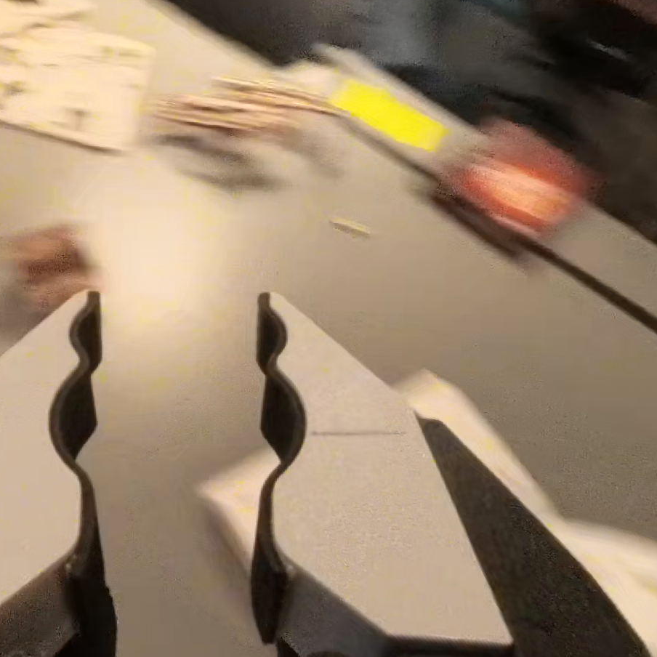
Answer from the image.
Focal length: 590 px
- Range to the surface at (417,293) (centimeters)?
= 41.4
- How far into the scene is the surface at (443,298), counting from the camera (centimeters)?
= 42.7
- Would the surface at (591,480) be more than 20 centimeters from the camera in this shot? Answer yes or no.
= yes
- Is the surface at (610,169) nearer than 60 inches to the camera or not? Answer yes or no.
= no
